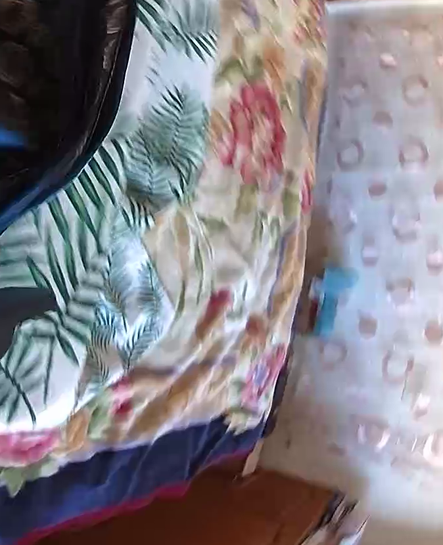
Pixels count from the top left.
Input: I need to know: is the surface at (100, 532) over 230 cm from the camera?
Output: No.
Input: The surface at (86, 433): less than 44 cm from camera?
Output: No.
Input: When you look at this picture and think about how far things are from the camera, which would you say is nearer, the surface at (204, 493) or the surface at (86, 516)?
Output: The surface at (86, 516).
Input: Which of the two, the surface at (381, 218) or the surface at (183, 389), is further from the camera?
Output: The surface at (381, 218).
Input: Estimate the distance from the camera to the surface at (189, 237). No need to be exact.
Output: 76 cm.
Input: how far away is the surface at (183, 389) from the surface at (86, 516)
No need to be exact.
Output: 34 cm.
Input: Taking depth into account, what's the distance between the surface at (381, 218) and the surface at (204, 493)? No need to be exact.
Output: 140 cm.
